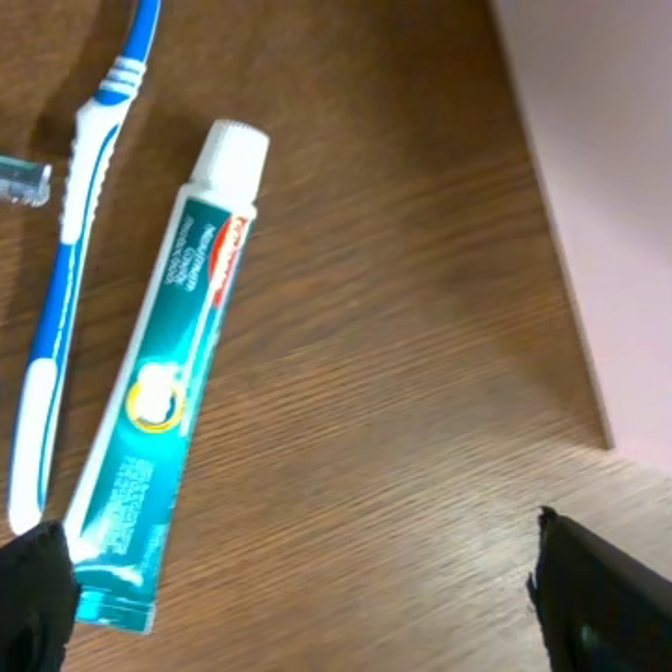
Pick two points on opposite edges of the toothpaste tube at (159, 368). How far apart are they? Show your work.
Real size ≈ 13.7 cm
Opposite edges: (95, 621), (222, 122)
Apparent size = sqrt((222 - 95)^2 + (621 - 122)^2) = 515 px
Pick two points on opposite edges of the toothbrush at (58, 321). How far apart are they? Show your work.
Real size ≈ 12.8 cm
Opposite edges: (11, 524), (120, 55)
Apparent size = sqrt((120 - 11)^2 + (524 - 55)^2) = 481 px
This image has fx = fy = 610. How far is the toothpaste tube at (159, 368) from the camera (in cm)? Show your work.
Distance from the camera = focal length * real size / apparent size = 610 * 13.7 / 515 = 16.2 cm
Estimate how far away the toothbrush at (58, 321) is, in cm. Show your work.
Distance from the camera = focal length * real size / apparent size = 610 * 12.8 / 481 = 16.2 cm
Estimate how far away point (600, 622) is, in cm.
7.6
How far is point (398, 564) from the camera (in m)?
0.211
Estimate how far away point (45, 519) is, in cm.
17.3
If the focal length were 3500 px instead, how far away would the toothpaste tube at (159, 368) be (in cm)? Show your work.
Distance from the camera = focal length * real size / apparent size = 3500 * 13.7 / 515 = 93.1 cm
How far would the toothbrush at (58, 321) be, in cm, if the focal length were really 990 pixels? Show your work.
Distance from the camera = focal length * real size / apparent size = 990 * 12.8 / 481 = 26.3 cm
